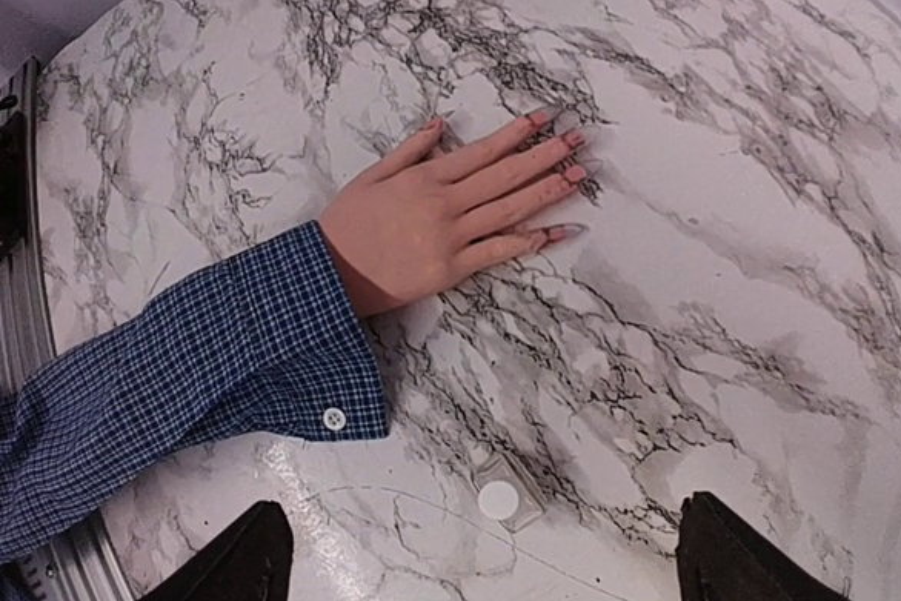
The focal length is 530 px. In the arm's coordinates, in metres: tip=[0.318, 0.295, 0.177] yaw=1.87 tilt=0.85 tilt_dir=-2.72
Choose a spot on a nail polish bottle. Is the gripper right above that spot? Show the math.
Nail polish bottle: at (511, 498)
Spot straight below the gripper: (527, 496)
Error right in the picture ≈ -0.008 m
Error up in the picture ≈ -0.001 m
Picture right, in the arm's axes = (cos(yaw), sin(yaw)) = (cos(1.87), sin(1.87)) = (-0.295, 0.956)
Picture up, in the arm's axes = (-sin(yaw), cos(yaw)) = (-0.956, -0.295)
Move = error right · picture right + error up · picture up = -0.008 · (-0.295, 0.956) + (-0.001) · (-0.956, -0.295) = (0.003, -0.007) m
Goal = tip + move = (0.318, 0.295) + (0.003, -0.007) = (0.321, 0.288) m
Distance to move = √(0.003² + (-0.007)²) = 0.008 m
Lined up (within 0.02 m)? 0.008 < 0.02, so yes
